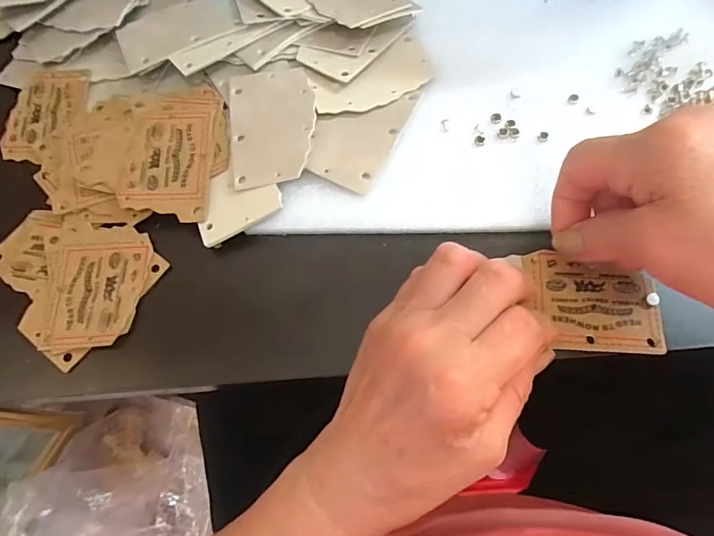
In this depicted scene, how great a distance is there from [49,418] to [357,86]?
81.9cm

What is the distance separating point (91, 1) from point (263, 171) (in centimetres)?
20.5

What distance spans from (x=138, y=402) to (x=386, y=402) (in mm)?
962

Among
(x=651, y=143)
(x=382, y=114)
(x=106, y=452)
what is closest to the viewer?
(x=651, y=143)

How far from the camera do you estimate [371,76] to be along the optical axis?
30.5cm

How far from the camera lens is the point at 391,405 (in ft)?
0.63

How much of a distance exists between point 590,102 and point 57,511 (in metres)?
0.87

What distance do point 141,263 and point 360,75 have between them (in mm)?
182

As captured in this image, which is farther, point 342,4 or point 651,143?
point 342,4

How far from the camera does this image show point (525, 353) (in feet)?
0.63

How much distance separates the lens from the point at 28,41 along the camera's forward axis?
35.3 cm

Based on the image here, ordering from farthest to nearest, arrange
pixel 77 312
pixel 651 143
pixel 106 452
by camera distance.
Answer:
pixel 106 452 > pixel 77 312 > pixel 651 143

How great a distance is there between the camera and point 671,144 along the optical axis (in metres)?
0.17

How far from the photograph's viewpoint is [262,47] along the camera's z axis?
312mm

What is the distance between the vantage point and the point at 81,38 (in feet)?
1.11

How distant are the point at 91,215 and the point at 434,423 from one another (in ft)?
0.81

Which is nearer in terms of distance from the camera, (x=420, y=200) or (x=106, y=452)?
(x=420, y=200)

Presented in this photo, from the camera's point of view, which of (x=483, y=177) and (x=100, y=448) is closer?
(x=483, y=177)

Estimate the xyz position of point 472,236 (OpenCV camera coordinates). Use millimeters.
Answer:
(69, -19, 272)

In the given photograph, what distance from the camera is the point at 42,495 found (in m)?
0.70

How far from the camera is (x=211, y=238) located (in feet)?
0.91

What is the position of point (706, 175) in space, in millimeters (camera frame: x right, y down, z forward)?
(125, -33, 162)

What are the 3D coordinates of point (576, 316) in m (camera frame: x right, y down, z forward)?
(0.118, 0.026, 0.244)
